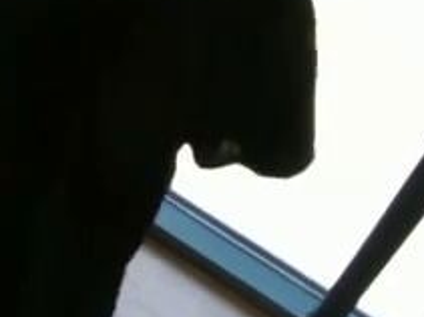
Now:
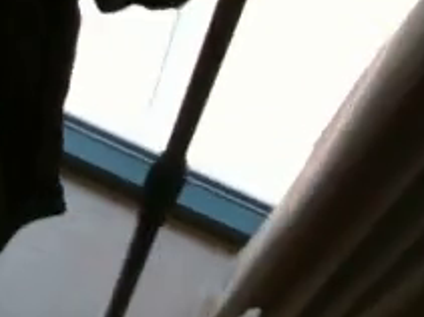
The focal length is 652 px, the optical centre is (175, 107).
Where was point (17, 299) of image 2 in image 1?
out of view
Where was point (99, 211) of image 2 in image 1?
[208, 313]
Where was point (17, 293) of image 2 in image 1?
out of view
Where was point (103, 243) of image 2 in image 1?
out of view
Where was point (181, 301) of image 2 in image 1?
out of view
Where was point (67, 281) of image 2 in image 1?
out of view
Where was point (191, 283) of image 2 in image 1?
out of view
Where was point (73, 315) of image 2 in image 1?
out of view
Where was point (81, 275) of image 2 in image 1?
out of view
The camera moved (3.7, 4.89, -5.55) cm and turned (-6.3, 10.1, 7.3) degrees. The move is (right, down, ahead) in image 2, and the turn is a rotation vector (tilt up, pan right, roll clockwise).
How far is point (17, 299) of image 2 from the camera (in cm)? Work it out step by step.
In image 1: out of view, so can't triangulate
Estimated depth ≈ 122.6 cm
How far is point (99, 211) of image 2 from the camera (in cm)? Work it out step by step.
In image 1: (208, 313)
Lens distortion: small
Corrected for the turn = (208, 313) rotated by (6.3, -10.1, -7.3) degrees = (114, 239)
Parallax in y = 239 - 211 = 28 px
Pixels from centre = 239 - 107 = 132 px
Depth = (focal length × move down - pixels from centre × move ahead) / parallax = (652 × 4.89 - 132 × (-5.55)) / 28 = (3188.28 - (-732.6)) / 28 = 3920.88 / 28 = 140.0 cm
